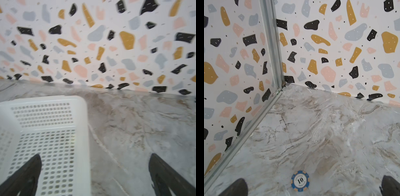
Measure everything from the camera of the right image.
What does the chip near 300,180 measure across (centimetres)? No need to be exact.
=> 4
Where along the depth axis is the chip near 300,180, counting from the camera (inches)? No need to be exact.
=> 11
